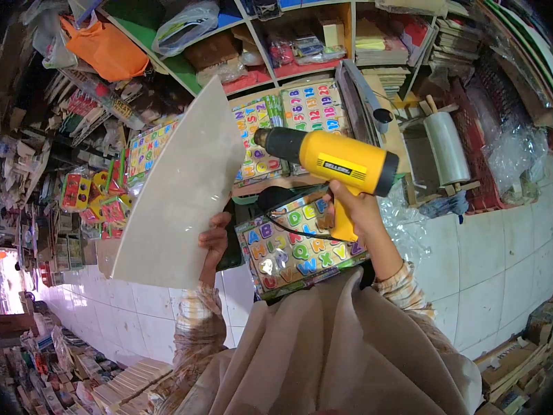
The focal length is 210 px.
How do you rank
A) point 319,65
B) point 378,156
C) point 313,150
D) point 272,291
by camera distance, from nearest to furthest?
1. point 378,156
2. point 313,150
3. point 272,291
4. point 319,65

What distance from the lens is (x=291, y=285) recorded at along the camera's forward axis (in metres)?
0.497

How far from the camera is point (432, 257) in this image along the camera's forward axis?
0.778 metres

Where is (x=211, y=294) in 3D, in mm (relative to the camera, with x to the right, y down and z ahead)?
(-122, 164, 363)

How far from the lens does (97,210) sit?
959mm

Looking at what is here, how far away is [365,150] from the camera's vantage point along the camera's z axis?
273 millimetres

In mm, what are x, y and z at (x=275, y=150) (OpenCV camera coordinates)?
(-1, -93, 340)

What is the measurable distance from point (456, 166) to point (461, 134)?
0.834 feet

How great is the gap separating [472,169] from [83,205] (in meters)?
2.038

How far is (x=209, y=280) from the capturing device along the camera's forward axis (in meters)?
0.377

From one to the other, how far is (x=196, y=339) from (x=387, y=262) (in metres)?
0.380

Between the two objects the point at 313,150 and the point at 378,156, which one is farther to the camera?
the point at 313,150

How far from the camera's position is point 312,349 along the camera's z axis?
0.233m

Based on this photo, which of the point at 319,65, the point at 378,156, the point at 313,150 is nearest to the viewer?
the point at 378,156

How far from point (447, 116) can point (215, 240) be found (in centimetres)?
89.6

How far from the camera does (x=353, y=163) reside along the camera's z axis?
0.279m

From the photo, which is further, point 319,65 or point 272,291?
point 319,65

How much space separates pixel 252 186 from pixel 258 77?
16.51 inches

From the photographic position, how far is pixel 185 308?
353 millimetres

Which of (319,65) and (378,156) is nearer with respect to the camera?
(378,156)

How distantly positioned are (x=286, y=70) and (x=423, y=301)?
0.810m

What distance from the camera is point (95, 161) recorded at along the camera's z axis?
3.337 feet

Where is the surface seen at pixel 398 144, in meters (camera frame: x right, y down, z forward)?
(0.389, -0.204, 0.580)
